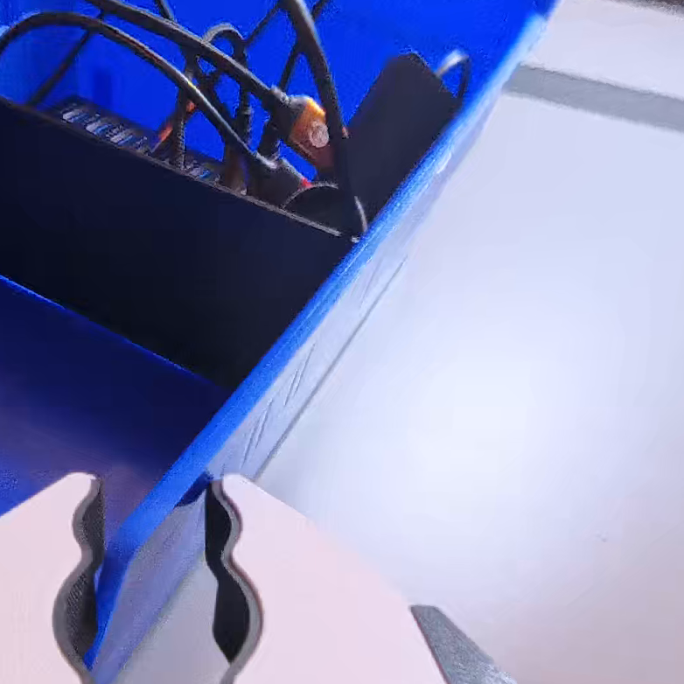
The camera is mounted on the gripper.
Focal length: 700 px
**Question:** Taking pixel [304, 299] as the closer one, how much farther is pixel [572, 151]?
**Answer:** 9.9 inches

**Question:** Compared with pixel [168, 317], is pixel [383, 381] farther from the camera?
**Answer:** yep

**Question:** What's the length of the vector from pixel [620, 246] to pixel [590, 341]?
**Answer:** 3.2 inches

